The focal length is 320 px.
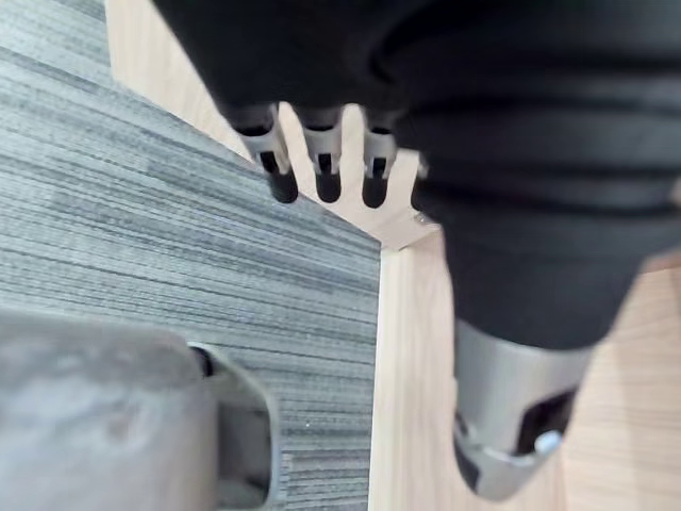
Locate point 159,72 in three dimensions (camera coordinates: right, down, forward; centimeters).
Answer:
(-19.6, -19.7, 33.2)

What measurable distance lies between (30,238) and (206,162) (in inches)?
8.28

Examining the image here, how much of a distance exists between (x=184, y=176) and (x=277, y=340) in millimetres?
249

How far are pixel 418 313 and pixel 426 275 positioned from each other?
6.4cm

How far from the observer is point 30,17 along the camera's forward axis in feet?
1.245

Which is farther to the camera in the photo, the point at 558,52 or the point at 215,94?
the point at 215,94

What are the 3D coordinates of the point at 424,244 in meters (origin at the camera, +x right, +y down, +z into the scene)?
(0.114, -0.030, 0.487)

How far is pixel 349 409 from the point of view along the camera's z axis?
1.497 feet

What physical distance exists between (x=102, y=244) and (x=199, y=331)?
5.62 inches

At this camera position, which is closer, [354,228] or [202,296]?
[202,296]

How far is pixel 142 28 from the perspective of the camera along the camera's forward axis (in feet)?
0.957

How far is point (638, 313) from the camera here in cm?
50.3

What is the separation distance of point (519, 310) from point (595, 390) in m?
0.646

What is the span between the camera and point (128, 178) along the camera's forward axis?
0.390 meters

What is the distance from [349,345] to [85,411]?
435mm

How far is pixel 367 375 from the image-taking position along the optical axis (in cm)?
48.5

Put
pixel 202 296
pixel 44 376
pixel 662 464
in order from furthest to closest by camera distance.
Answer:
pixel 662 464 → pixel 202 296 → pixel 44 376

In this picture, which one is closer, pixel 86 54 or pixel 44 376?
pixel 44 376

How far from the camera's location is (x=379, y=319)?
1.699 feet

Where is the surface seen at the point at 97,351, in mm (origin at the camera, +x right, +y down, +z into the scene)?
(-55, 19, 70)

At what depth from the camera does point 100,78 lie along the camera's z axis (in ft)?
1.327

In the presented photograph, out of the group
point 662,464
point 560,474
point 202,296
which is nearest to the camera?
point 202,296

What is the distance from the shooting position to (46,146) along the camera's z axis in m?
0.355
